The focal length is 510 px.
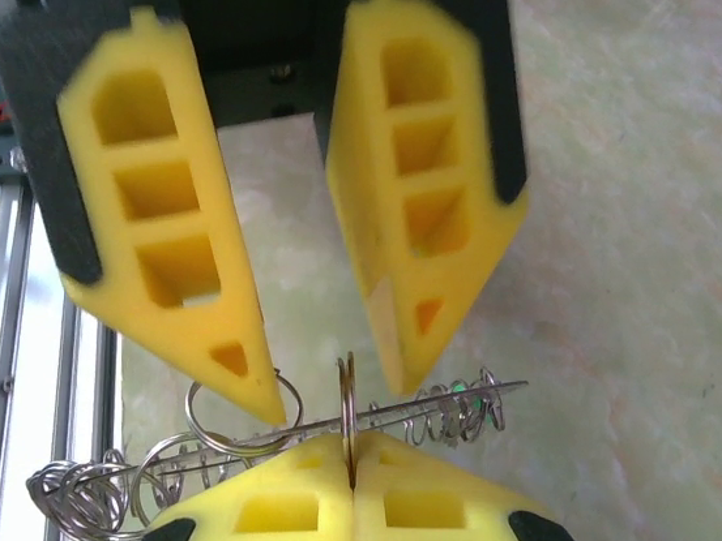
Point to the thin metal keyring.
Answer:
(347, 398)

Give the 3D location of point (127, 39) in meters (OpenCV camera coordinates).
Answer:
(-0.033, -0.033, 0.070)

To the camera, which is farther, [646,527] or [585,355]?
[585,355]

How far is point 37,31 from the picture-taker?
0.067m

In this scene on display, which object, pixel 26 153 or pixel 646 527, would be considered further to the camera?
pixel 646 527

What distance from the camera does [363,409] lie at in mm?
271

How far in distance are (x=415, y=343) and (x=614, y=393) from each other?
26.4 cm

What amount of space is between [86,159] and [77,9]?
0.070ft

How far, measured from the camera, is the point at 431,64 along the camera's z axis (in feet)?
0.270

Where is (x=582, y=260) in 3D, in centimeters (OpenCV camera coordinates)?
(14.5, -0.7, 33.6)

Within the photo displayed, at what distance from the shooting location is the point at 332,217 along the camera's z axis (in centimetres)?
31.9

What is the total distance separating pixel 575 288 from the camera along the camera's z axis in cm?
32.6

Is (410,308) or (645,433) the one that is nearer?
(410,308)

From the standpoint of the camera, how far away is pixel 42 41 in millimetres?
67

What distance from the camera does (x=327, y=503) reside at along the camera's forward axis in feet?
0.221

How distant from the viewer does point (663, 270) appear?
0.344m

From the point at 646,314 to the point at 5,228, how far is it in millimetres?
389
